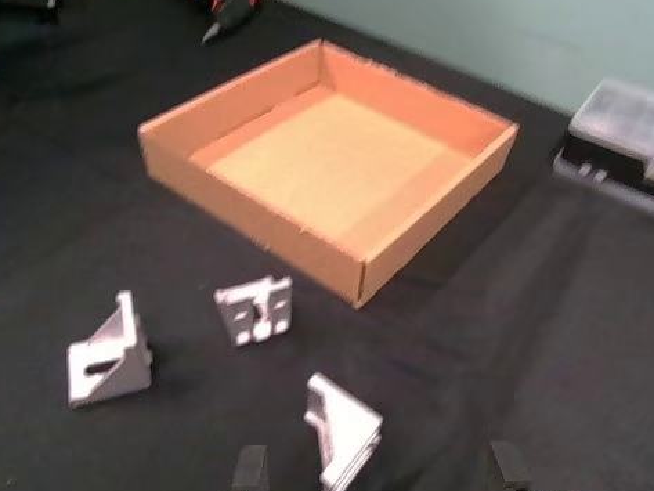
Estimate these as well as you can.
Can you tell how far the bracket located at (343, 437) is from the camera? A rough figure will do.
Estimated at 237 mm.
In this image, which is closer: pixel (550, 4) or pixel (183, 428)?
Pixel (183, 428) is closest.
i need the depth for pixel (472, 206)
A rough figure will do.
413 mm.
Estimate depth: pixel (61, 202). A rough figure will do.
Approximately 385 mm.
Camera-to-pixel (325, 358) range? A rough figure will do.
Its depth is about 307 mm.
